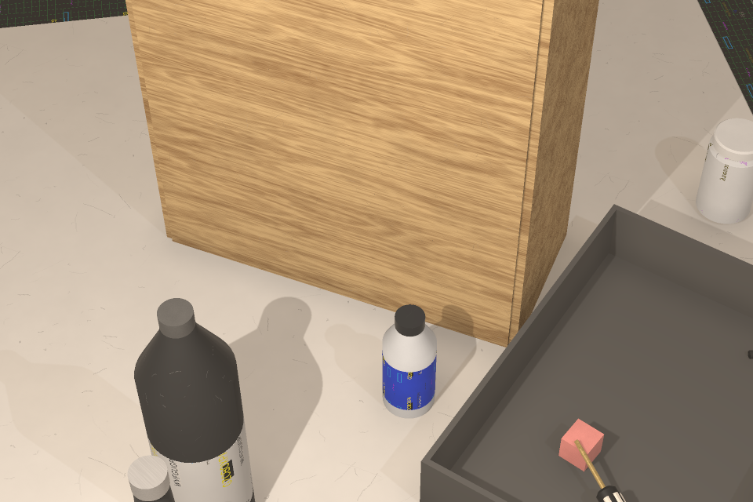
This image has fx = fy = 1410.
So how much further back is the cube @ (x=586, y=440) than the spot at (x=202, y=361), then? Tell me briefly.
0.22 m more distance.
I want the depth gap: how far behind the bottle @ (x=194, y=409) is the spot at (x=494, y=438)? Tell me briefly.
Close to 0.25 m.
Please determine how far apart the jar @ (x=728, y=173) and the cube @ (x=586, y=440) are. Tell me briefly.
They're about 0.37 m apart.
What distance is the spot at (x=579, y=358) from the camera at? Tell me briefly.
It's roughly 1.51 m from the lens.
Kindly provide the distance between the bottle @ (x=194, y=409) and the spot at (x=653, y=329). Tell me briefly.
Approximately 0.57 m.
